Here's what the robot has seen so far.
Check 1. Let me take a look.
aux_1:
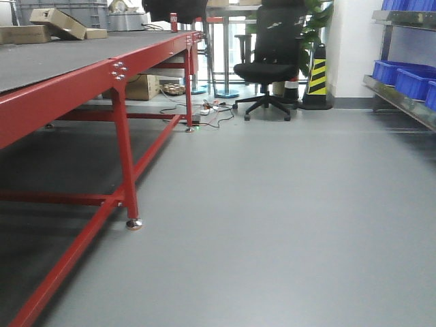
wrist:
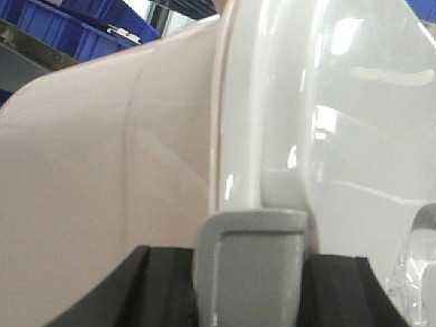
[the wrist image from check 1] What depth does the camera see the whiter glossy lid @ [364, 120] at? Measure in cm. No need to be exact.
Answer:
16
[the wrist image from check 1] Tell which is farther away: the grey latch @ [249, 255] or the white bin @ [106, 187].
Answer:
white bin
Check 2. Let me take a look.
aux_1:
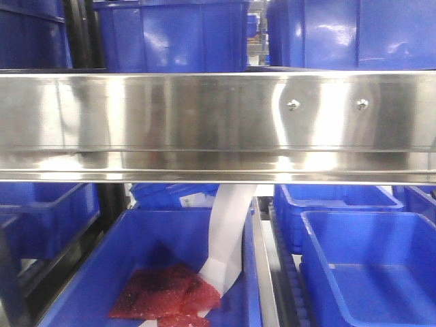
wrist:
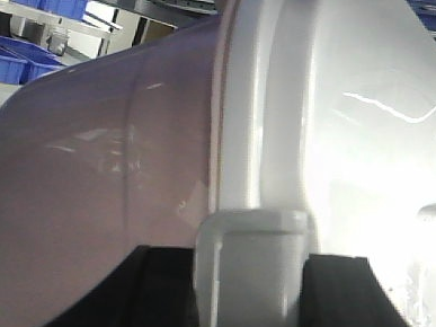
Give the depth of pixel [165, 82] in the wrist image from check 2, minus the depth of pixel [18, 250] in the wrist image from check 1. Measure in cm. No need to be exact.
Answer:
-4
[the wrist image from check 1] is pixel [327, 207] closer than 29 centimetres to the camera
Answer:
Yep
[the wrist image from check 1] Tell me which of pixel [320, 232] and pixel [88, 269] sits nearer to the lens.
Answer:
pixel [320, 232]
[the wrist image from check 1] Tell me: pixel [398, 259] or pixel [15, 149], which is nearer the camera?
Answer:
pixel [398, 259]
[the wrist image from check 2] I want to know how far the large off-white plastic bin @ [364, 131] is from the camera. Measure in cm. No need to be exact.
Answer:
15
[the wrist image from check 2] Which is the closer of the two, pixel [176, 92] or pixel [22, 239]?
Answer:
pixel [176, 92]
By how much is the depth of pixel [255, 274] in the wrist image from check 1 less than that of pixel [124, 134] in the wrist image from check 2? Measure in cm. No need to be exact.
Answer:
7
